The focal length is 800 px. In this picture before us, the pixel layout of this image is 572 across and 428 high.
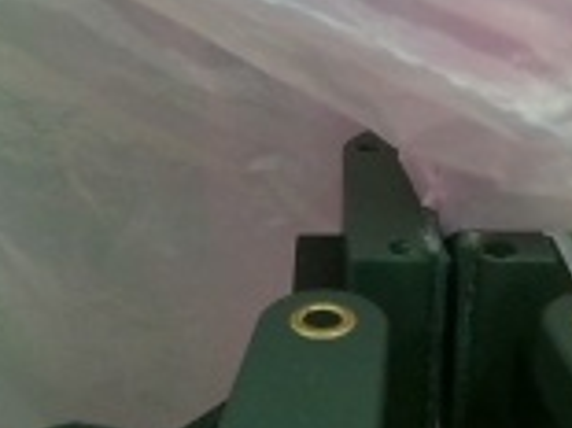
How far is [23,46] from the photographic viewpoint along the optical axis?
107 mm

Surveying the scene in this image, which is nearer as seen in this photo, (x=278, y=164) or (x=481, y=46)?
(x=481, y=46)

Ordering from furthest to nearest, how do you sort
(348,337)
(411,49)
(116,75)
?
(116,75), (411,49), (348,337)

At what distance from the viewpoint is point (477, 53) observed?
88 millimetres

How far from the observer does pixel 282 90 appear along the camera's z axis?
104 mm

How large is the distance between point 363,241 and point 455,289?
11mm

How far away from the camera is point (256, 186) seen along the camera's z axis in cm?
12.2

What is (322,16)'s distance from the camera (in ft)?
0.295

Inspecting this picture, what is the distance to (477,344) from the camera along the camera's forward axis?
0.263ft

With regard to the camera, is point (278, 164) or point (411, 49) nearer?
point (411, 49)

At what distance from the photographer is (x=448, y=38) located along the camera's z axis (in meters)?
0.089

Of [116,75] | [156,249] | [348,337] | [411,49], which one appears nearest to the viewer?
[348,337]

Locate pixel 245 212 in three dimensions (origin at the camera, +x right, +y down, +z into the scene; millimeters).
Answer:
(-6, -1, 127)

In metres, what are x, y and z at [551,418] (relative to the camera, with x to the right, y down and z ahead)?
(0.023, 0.018, 0.070)

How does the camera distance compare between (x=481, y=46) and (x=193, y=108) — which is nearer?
(x=481, y=46)

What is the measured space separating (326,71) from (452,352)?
0.115 feet

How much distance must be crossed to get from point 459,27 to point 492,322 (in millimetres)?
33

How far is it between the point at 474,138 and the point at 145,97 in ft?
0.153

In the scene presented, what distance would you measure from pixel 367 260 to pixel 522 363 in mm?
18

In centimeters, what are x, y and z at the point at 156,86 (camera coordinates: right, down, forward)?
(-1.7, -1.7, 10.9)

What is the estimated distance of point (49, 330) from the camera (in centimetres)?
14.4

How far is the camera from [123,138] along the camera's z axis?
118 millimetres

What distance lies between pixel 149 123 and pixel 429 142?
0.043 meters
